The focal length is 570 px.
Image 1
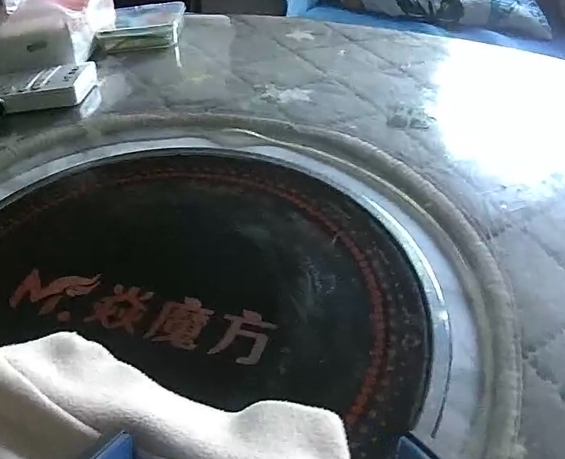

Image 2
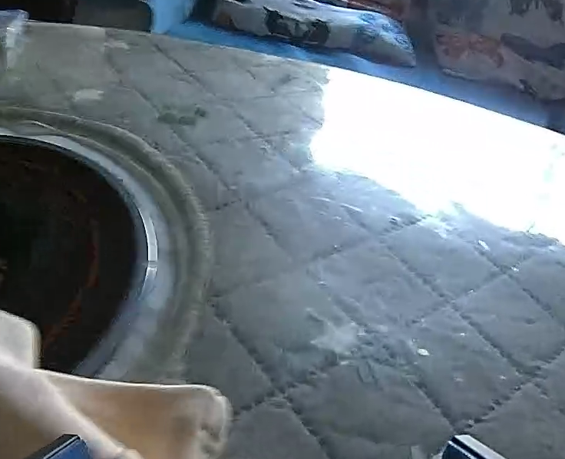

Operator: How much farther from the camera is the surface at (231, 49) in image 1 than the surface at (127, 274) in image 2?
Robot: 166mm
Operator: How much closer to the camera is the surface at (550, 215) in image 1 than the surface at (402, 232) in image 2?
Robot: 55mm
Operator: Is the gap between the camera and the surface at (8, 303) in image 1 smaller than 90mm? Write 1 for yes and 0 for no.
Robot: 0
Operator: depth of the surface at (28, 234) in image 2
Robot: about 267mm
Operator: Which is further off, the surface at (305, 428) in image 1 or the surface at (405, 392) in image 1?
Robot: the surface at (405, 392) in image 1
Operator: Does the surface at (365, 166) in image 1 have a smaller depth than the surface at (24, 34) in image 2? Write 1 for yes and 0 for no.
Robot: 1
